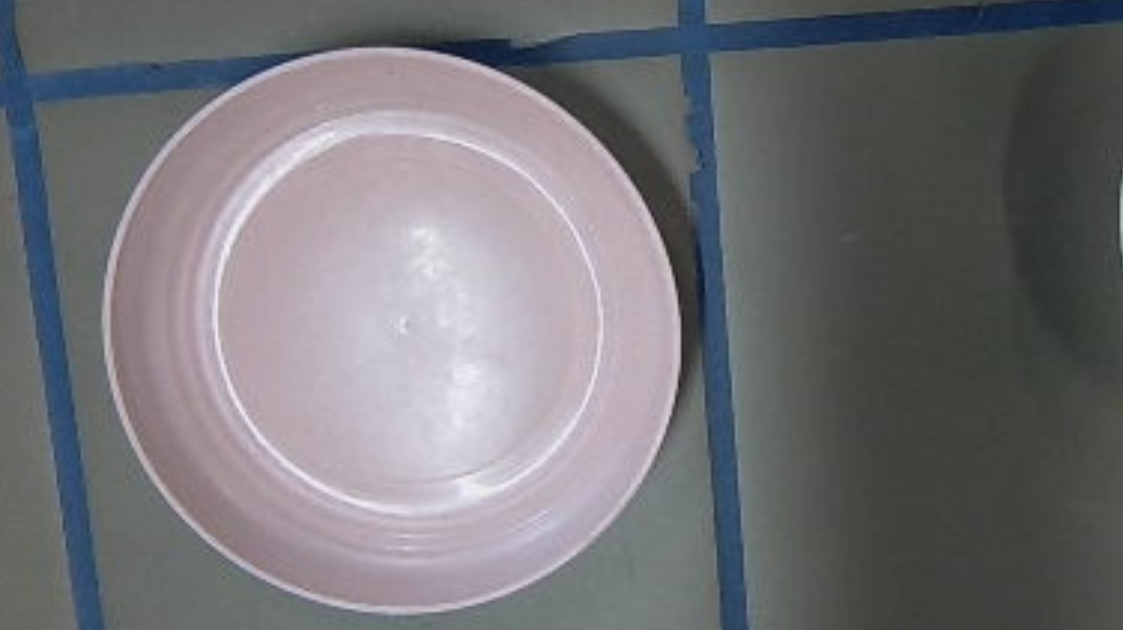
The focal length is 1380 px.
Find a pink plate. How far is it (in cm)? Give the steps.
Position in the image: (395, 297)
Endpoints: (106, 329), (679, 329)
Size in pixels = 679 - 106 = 573 px
True size ≈ 20.5 cm
Distance from the camera = focal length × true size / size in pixels = 1380 × 20.5 / 573 = 49.4 cm
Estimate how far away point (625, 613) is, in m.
0.521
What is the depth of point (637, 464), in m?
0.501
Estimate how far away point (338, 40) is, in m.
0.492
